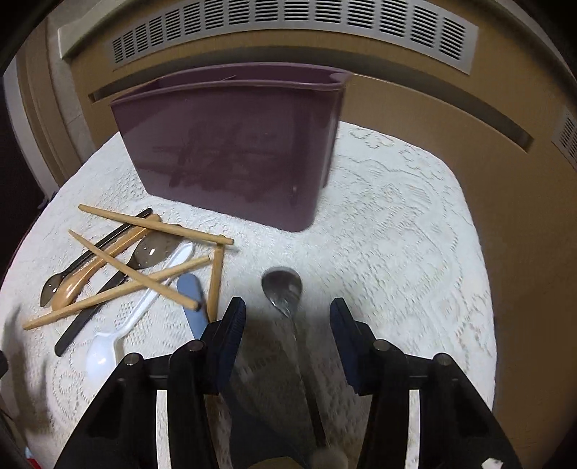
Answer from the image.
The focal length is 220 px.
Compute the norm of the vector from the spot at pixel [226, 137] to the chopsticks @ [155, 226].
0.089 m
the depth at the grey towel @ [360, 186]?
No grey towel in this image
